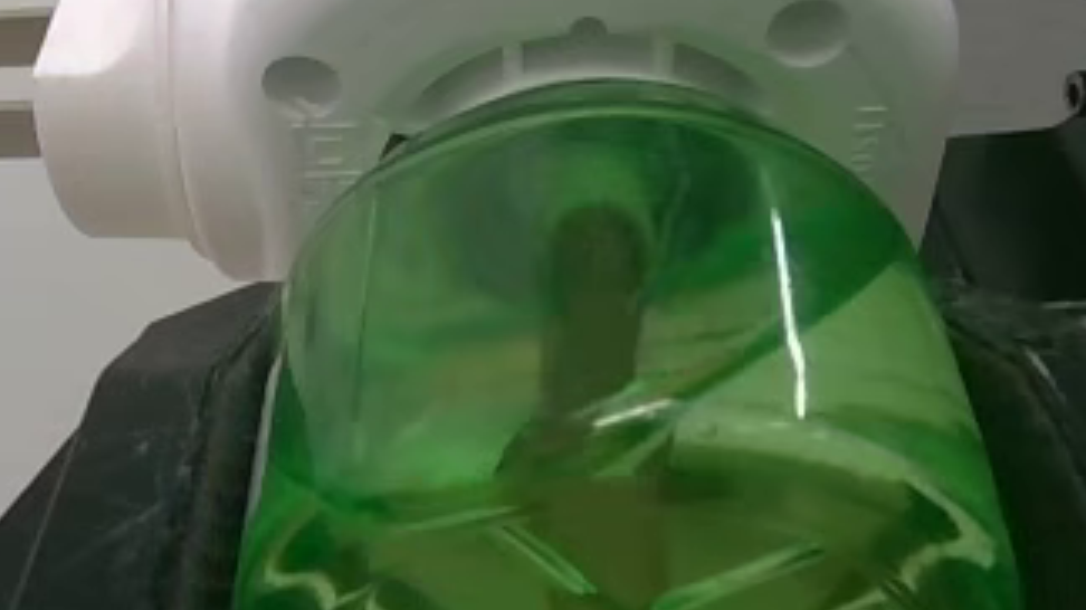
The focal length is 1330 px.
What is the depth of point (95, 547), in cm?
6.6
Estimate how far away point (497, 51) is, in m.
0.08
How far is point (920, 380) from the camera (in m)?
0.07
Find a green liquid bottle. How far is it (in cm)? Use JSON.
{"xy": [618, 460], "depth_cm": 6.3}
